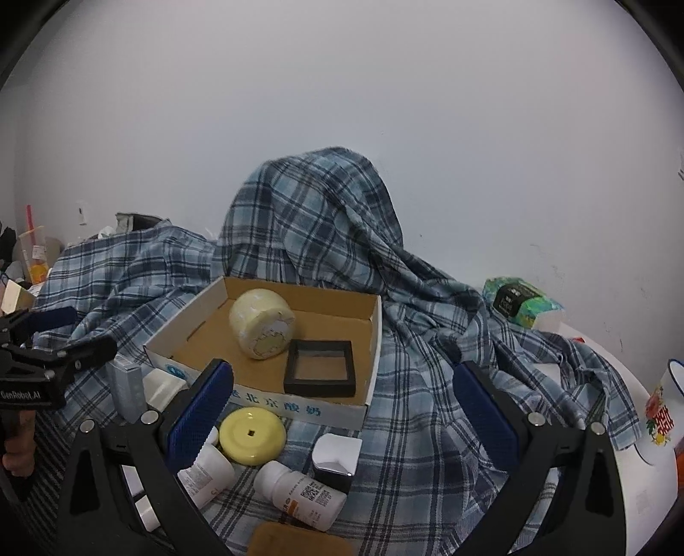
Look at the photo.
Prompt: Depth estimate for the cream jar near (262, 323), please. No need to be exact.
Response: 26 centimetres

Prompt: is the plaid cloth near (428, 351) closer than 19 centimetres to the camera
Answer yes or no.
Response: no

Prompt: What's the distance to pixel (161, 102) from the camera position? No need to be exact.
Response: 41 centimetres

Prompt: Would pixel (290, 295) be farther from the viewpoint than pixel (479, 459)? Answer yes or no.
Response: yes

Prompt: Estimate the true distance between pixel (217, 110) and the plaid cloth near (428, 351). No need to be exact.
Response: 58 centimetres

